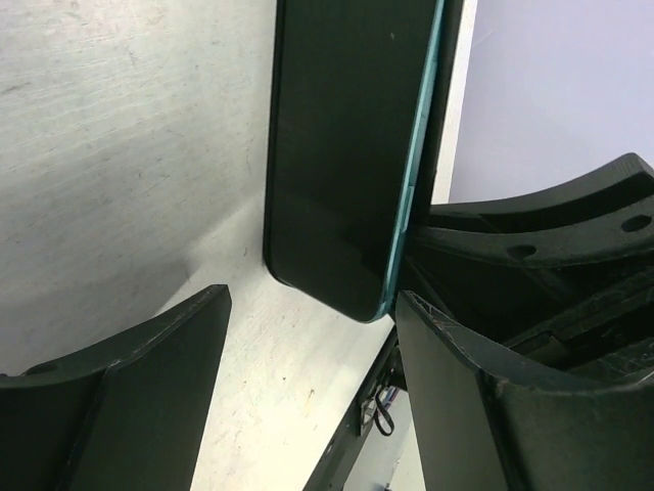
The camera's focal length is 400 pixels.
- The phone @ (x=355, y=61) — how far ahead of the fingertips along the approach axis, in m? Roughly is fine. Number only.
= 0.07
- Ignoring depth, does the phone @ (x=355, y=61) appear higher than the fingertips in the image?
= yes
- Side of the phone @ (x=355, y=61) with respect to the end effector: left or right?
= right
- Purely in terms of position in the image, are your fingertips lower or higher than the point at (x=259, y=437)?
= higher
